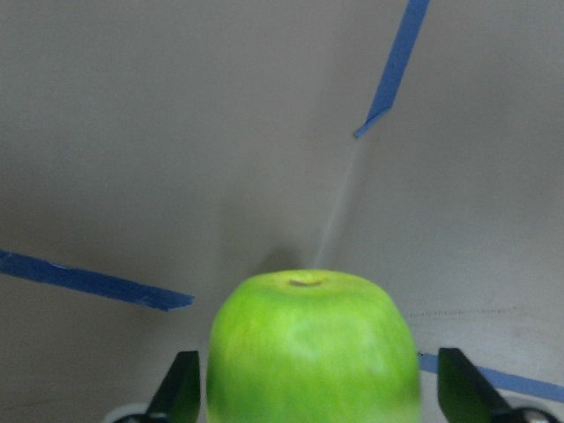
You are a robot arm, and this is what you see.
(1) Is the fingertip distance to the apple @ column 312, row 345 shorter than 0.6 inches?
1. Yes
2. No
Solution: 2
